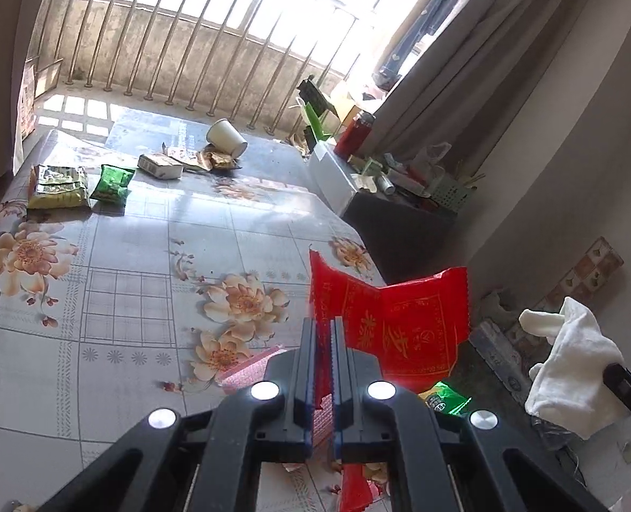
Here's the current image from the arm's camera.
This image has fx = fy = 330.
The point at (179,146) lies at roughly 64.4 centimetres from the camera.
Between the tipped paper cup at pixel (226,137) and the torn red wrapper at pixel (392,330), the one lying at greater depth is the tipped paper cup.
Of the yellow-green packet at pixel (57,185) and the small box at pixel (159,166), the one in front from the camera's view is the yellow-green packet.
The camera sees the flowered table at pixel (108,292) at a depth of 29.6 centimetres.
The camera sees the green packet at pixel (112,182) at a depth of 37.8 centimetres.
